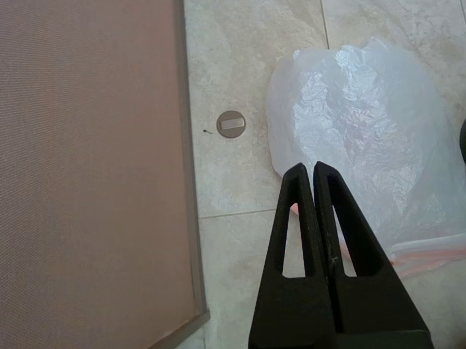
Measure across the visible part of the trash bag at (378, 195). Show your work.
True span: about 41.6 cm
Opposite edges: (331, 50), (405, 275)
Span in the image = sqrt((405 - 331)^2 + (275 - 50)^2) = 237 px
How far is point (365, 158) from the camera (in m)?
0.54
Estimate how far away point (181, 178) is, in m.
0.59
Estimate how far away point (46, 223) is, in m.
0.28
